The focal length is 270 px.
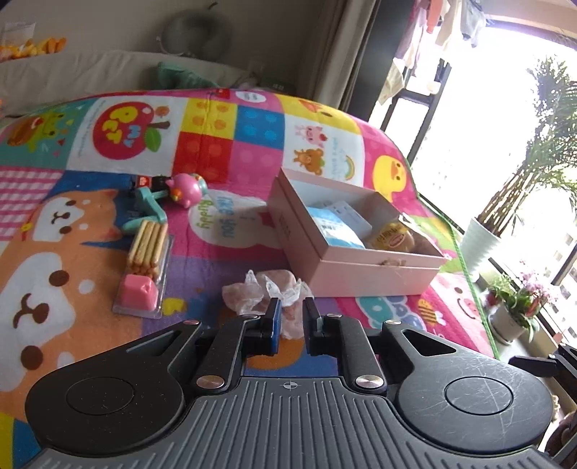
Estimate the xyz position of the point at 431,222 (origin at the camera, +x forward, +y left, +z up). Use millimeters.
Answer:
(617, -361, 40)

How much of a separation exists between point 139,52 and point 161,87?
0.255 m

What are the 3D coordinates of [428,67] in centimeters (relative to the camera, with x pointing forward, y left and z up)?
(208.2, -141.9, 174.2)

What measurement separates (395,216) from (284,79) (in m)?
1.012

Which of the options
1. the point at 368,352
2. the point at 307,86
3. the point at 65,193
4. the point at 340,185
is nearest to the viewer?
the point at 368,352

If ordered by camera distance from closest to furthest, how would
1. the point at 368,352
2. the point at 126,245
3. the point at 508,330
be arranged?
the point at 368,352 → the point at 126,245 → the point at 508,330

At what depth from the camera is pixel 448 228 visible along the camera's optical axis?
2.015 feet

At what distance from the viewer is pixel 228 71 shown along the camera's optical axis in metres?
0.953

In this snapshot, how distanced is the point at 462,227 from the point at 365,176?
209.7cm

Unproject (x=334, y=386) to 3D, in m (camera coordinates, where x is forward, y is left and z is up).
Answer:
(0.060, -0.011, -0.038)

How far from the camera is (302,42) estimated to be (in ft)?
3.466

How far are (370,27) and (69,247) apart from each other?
106.9 cm

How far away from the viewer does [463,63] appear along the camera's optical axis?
1789 millimetres

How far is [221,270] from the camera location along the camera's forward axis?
0.280m

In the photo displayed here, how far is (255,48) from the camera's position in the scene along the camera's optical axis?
1072 millimetres

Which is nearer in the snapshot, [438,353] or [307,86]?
[438,353]

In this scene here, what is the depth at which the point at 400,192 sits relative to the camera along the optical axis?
643 mm

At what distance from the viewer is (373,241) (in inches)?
14.64

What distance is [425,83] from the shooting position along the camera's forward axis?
87.13 inches

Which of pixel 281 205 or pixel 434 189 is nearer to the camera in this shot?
pixel 281 205

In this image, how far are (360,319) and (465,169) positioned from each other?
2568 millimetres

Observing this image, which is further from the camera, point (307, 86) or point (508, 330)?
point (508, 330)

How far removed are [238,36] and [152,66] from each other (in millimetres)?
454
